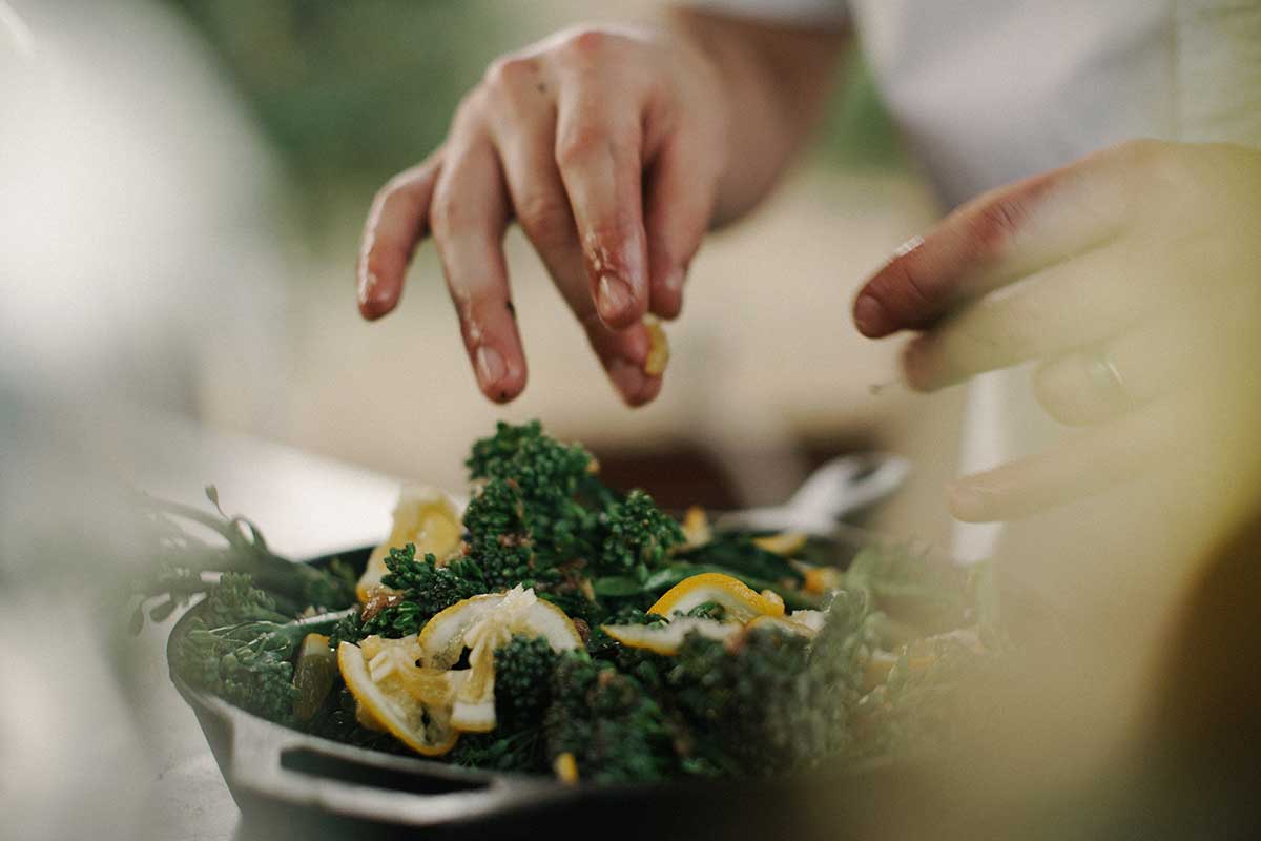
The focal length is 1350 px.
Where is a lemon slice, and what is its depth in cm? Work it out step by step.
Location: (483, 640)
Edge pixels: (430, 668), (548, 601)
Size in pixels = √((548 − 430)² + (668 − 601)²) = 136 px
Real size ≈ 4.4 cm
Distance from the camera = focal length × real size ÷ size in pixels = 1350 × 4.4 ÷ 136 = 43.7 cm
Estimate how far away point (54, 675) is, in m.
0.547
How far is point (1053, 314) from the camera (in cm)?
49.4
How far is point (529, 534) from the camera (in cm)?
51.9
